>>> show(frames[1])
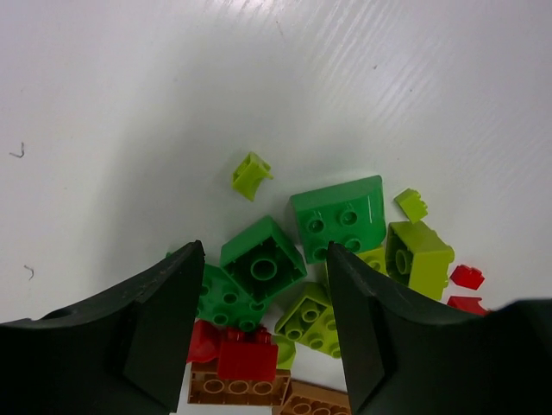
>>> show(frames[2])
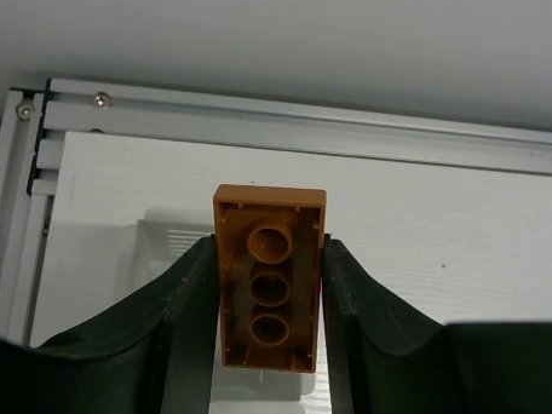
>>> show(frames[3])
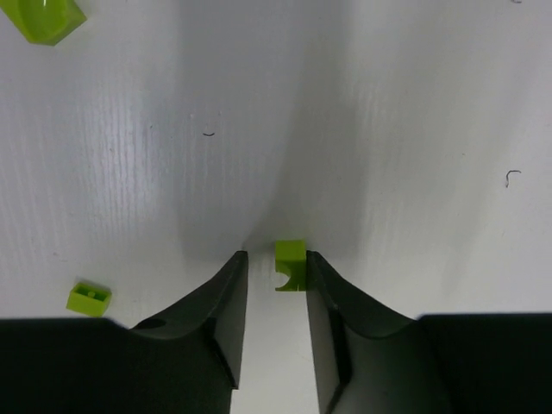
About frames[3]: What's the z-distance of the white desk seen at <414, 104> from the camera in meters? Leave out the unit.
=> 0.127
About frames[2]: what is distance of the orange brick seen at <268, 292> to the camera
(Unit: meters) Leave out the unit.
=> 0.144
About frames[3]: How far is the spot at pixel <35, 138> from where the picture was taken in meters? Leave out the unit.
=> 0.128
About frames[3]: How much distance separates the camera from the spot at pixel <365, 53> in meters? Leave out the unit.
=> 0.120
